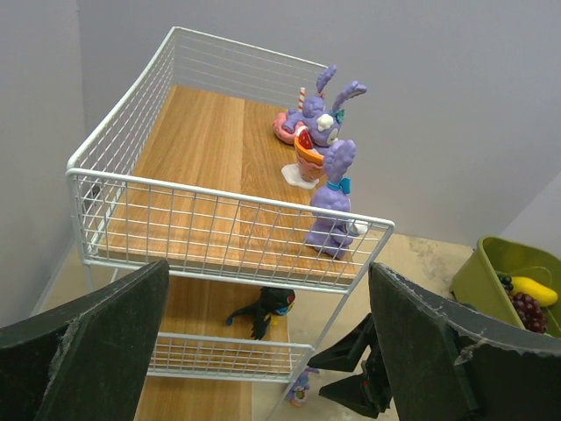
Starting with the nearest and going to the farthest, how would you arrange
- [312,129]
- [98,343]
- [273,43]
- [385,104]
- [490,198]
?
[98,343]
[312,129]
[273,43]
[385,104]
[490,198]

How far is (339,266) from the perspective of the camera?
0.272m

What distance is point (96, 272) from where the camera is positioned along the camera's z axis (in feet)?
2.177

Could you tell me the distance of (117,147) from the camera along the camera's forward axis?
0.260 metres

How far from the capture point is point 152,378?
542 mm

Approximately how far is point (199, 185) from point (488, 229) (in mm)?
1045

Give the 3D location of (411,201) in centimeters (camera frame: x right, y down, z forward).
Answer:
(35.3, -3.4, 96.0)

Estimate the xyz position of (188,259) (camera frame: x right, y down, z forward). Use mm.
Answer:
(-69, 32, 241)

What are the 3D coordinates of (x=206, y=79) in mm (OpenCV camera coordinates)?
(-163, -274, 695)

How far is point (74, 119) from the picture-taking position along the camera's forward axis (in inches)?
26.22

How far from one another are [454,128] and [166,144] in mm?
718

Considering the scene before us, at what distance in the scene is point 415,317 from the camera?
96 millimetres

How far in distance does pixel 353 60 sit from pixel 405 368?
690 millimetres

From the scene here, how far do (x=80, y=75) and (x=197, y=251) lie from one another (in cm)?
61.1

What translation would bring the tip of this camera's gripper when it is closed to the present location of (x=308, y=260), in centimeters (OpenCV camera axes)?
(2.5, 1.2, 12.2)

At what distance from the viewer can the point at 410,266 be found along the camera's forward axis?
95.0 cm

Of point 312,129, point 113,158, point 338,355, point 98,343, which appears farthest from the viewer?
point 338,355

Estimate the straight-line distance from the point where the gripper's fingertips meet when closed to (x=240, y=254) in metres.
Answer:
0.111

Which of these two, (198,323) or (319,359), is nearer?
(198,323)

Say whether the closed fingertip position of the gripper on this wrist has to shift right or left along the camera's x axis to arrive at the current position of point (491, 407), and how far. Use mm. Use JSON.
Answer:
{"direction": "right", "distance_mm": 46}

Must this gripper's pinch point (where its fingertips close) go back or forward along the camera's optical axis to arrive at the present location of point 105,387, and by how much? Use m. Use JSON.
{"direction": "back", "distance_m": 0.053}

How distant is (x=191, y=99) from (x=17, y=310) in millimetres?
467

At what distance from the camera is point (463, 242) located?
3.596ft

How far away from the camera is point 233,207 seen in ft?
0.949

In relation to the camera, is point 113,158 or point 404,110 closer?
point 113,158

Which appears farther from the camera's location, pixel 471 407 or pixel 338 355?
pixel 338 355

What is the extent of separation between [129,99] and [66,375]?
22.2 centimetres
